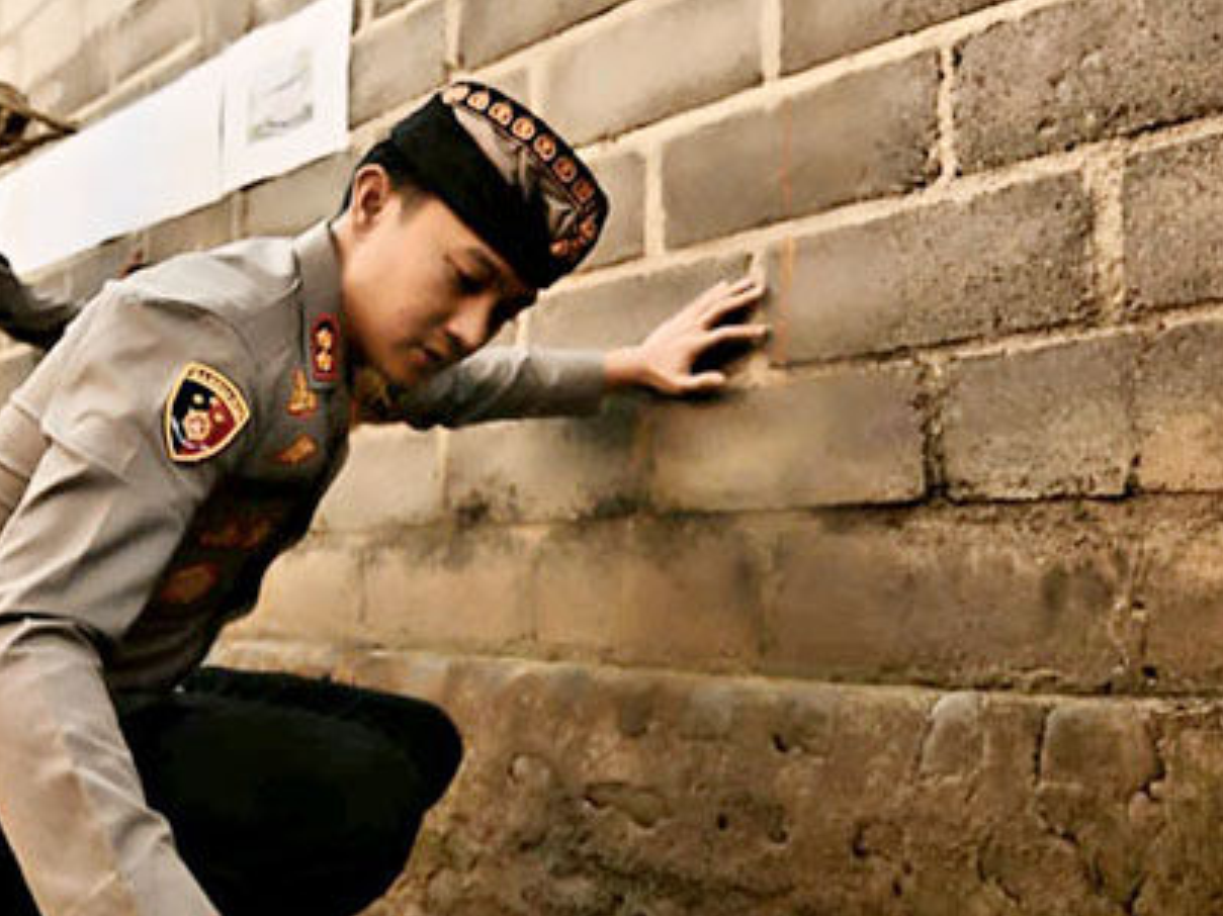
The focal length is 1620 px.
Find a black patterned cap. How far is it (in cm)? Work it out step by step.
Position in the image: (502, 177)
Opposite edges: (414, 110), (593, 247)
Apparent size = √((593 - 414)² + (247 - 110)²) = 225 px
Physical size ≈ 19.2 cm
Depth = focal length · physical size / apparent size = 1620 · 19.2 / 225 = 138.2 cm
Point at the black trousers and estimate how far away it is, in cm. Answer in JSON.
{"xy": [216, 790], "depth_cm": 145.3}
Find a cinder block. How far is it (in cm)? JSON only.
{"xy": [1172, 43], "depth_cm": 133.6}
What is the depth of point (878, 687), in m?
1.511
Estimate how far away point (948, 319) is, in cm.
148.0
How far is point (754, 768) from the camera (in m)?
1.563
